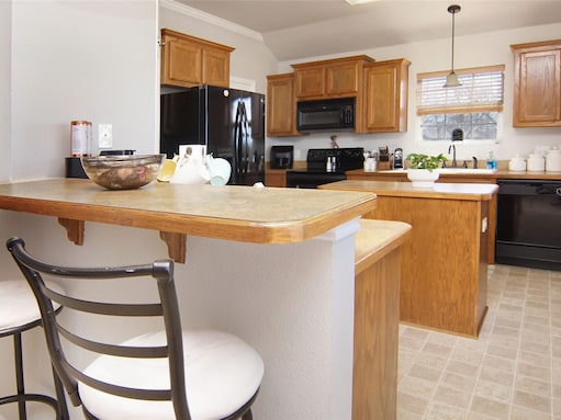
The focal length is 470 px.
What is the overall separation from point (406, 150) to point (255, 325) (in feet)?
16.4

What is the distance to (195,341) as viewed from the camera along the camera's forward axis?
3.63 feet

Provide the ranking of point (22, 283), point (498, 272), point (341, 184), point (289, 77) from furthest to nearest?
point (289, 77) > point (498, 272) > point (341, 184) > point (22, 283)

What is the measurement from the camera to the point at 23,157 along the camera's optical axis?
1.85 metres

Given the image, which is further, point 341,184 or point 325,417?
point 341,184

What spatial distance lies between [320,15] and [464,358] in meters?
4.06

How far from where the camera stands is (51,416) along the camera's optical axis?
181cm

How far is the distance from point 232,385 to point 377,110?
16.6ft

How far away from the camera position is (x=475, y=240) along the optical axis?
290 cm

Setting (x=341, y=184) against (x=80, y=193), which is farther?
(x=341, y=184)

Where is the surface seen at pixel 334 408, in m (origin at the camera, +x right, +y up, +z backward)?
(0.13, -0.47, -1.11)

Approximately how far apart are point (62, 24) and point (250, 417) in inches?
69.9

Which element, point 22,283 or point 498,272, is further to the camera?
point 498,272

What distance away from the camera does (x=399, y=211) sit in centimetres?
314

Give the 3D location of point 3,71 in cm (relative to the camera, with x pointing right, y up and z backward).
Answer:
(-110, 55, -180)

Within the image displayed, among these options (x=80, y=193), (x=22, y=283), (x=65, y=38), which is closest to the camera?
(x=80, y=193)

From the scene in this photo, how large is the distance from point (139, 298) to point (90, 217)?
443 millimetres

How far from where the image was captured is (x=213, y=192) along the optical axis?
1.31 m

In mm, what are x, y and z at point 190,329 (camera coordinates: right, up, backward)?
(-253, -336, -1309)

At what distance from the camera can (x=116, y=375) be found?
37.7 inches

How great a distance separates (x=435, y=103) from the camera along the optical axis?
565 centimetres

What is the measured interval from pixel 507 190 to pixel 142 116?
361 cm

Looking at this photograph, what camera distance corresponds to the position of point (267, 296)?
1160mm
